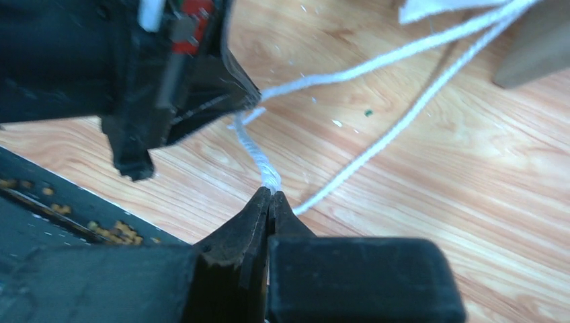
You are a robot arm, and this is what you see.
Determine whether the point at 389,189 or the point at 179,128 is closer to the camera. The point at 179,128 is closer.
In this photo, does the point at 470,82 lie less than 6.9 inches from the point the shot was taken from? No.
Which of these is closer to the viewer: the point at 344,225 or the point at 48,99? Should be the point at 48,99.
How far is the point at 179,128 from the point at 48,99? ~3.0 inches
Give the depth of the point at 416,108 relative to the camera. Its depth is about 8.5 inches.
From this vantage point, how far off is the point at 160,173? Approximately 9.2 inches.
Distance of the point at 344,225 relative to the point at 416,108? Best guess: 4.1 inches.
